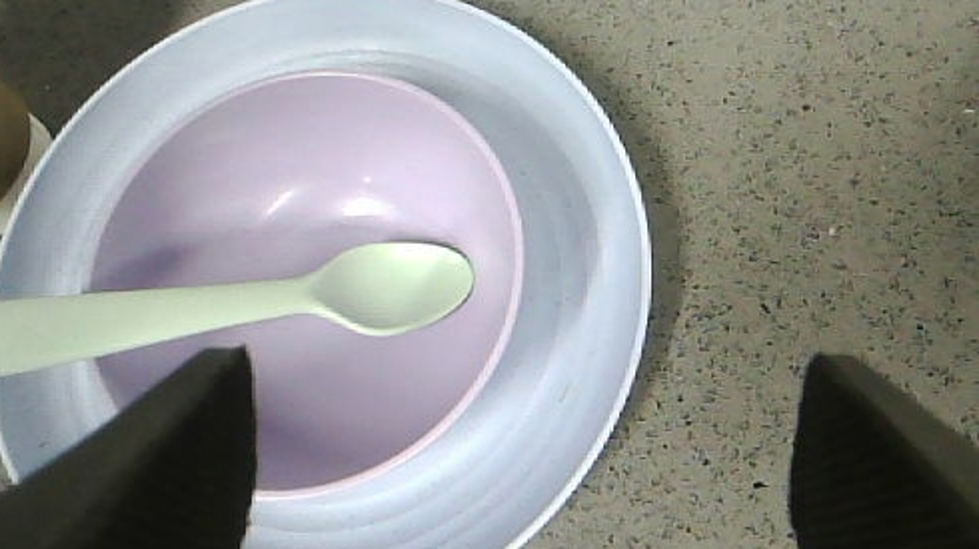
For the fingertips to be even with the spoon at <388, 288>, the arm must advance 196 mm.
The lilac bowl at <300, 168> lies roughly 248 mm from the fingertips.
To bring the tool in line with the spoon at <388, 288>, nudge it left.
